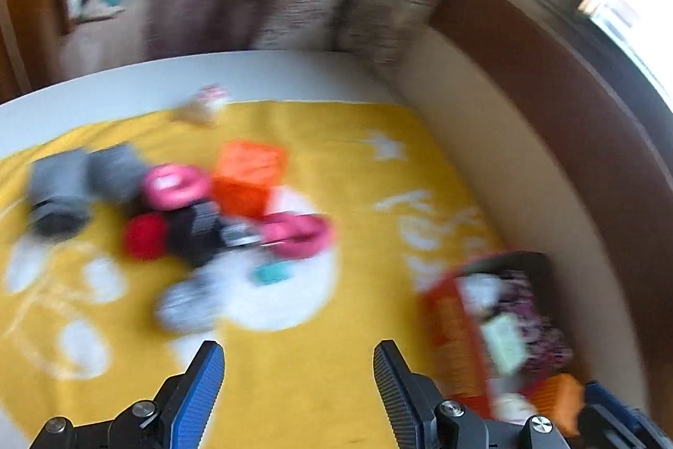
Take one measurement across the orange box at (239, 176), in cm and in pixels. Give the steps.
Physical size: about 5.7 cm
Opposite edges: (213, 169), (277, 187)
Size in the image = sqrt((277 - 213)^2 + (187 - 169)^2) = 66 px
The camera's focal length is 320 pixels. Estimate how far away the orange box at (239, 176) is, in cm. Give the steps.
Distance from the camera = focal length * physical size / size in the image = 320 * 5.7 / 66 = 27.6 cm
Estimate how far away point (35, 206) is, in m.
0.203
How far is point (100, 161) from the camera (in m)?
0.245
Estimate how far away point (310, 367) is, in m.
0.243
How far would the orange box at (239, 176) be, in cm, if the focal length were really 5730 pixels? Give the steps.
Distance from the camera = focal length * physical size / size in the image = 5730 * 5.7 / 66 = 494.9 cm
